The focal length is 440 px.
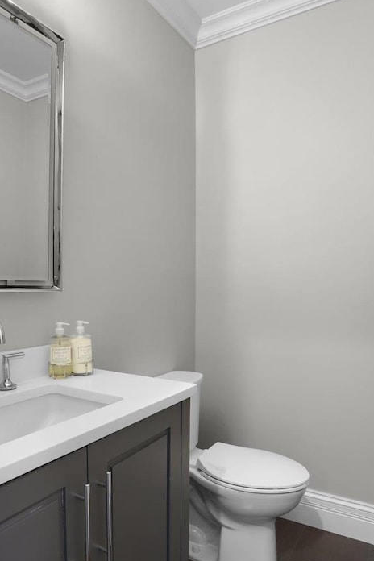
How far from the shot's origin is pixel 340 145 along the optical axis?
2.13 meters

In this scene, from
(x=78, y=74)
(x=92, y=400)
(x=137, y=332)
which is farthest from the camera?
(x=137, y=332)

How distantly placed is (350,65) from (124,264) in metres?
1.42

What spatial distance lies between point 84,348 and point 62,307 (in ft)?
0.64

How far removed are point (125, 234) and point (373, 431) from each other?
1.44 metres

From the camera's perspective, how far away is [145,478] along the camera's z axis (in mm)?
1182

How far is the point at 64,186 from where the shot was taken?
161 cm

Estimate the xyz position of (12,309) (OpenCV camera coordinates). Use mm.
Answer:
(-563, 94, 1419)

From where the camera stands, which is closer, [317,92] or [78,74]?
[78,74]

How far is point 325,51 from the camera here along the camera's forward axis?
2.16 metres

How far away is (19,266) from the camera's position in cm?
141

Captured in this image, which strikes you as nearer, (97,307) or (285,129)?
(97,307)

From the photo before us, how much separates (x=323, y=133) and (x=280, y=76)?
39 centimetres

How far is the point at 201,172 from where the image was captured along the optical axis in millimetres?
2503

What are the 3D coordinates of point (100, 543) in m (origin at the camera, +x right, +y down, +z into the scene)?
(-0.20, 0.59, 1.02)

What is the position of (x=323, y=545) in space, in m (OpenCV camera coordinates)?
(0.61, 1.18, 2.04)

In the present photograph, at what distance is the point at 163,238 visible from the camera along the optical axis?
220cm

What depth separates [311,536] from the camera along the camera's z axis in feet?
6.92

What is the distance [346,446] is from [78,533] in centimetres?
155

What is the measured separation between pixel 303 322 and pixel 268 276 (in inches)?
11.4

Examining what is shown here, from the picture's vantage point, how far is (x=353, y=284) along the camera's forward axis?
211cm

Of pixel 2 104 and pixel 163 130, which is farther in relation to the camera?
pixel 163 130

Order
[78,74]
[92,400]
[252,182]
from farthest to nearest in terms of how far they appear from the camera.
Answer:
[252,182] → [78,74] → [92,400]
